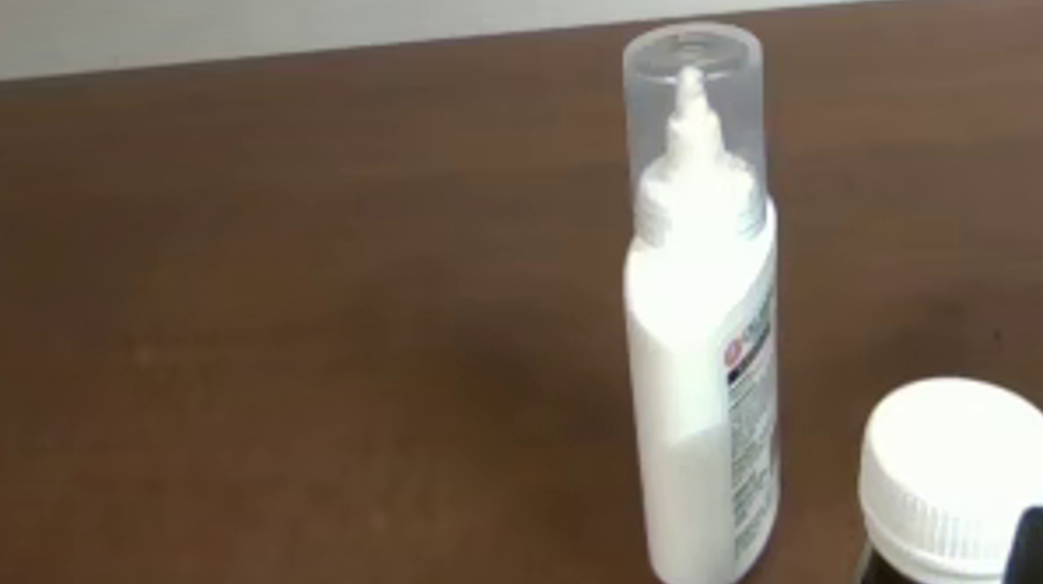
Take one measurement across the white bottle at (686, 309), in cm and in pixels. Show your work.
Actual size ≈ 3.4 cm
Edge pixels: (628, 310), (775, 308)
Size in the image = √((775 - 628)² + (310 - 308)²) = 147 px
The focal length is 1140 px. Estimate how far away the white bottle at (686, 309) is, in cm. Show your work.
Distance from the camera = focal length × actual size / size in the image = 1140 × 3.4 / 147 = 26.4 cm
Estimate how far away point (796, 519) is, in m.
0.31
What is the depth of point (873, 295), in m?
0.39
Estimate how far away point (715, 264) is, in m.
0.24
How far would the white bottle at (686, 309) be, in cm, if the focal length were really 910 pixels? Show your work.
Distance from the camera = focal length × actual size / size in the image = 910 × 3.4 / 147 = 21.0 cm
